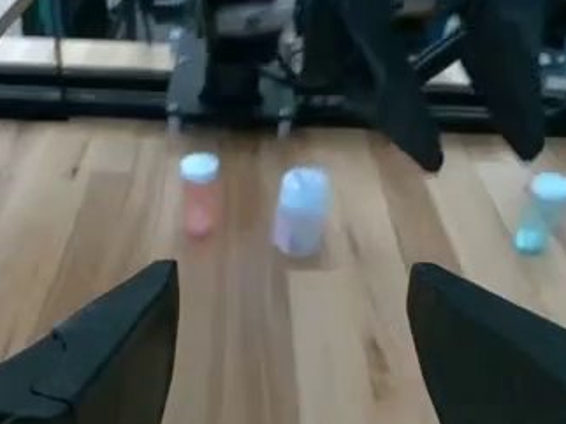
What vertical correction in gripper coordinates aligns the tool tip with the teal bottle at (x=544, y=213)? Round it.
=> You'd move 4 in down.
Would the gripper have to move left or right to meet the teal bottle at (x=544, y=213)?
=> Right for the teal bottle at (x=544, y=213).
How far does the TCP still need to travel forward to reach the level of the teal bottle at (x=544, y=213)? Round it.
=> Approx. 11 in.
